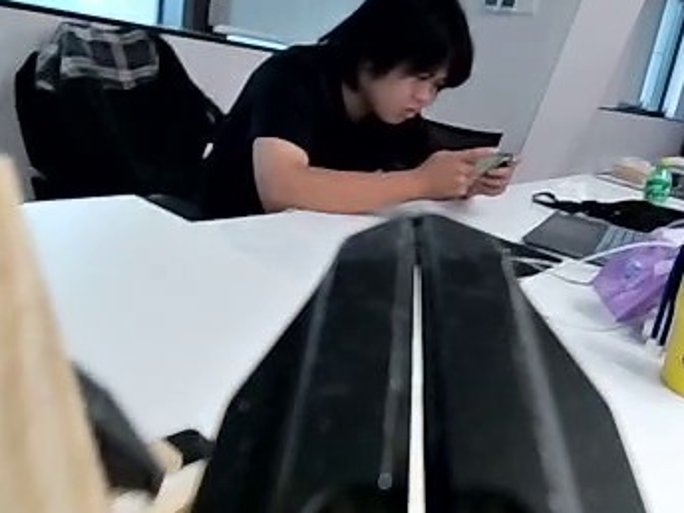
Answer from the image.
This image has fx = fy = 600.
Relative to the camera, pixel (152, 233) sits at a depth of 0.692 m.
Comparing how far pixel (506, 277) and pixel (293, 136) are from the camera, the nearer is pixel (506, 277).
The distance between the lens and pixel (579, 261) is 0.830 m.
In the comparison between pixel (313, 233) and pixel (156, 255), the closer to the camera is pixel (156, 255).
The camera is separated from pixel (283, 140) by 0.928 m.
